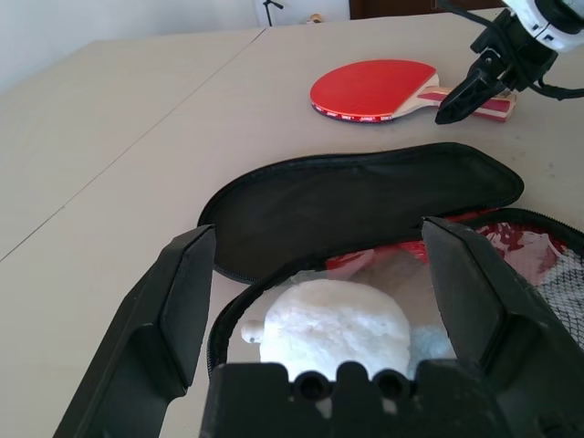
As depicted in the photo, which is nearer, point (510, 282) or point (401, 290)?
point (510, 282)

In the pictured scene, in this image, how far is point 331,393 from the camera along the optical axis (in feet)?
0.198

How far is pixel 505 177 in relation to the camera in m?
0.314

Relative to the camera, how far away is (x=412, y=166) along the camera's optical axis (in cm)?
35.4

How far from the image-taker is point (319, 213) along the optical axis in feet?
1.084

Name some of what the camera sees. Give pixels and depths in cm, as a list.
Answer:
- ping-pong paddle [375, 90]: 47.7 cm

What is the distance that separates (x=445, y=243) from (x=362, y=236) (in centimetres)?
19.2

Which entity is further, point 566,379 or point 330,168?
point 330,168

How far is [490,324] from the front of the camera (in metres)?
0.081

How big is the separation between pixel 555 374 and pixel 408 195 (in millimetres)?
267

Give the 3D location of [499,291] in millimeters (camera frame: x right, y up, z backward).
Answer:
(47, -16, -82)

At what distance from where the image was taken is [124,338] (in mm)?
75

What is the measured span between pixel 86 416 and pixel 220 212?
296mm

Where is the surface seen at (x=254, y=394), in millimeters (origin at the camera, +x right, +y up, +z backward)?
(-7, -30, -61)

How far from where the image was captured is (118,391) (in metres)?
0.068

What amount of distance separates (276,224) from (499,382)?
0.851 ft

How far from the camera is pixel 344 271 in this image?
272 millimetres

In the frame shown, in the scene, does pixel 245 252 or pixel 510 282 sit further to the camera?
pixel 245 252
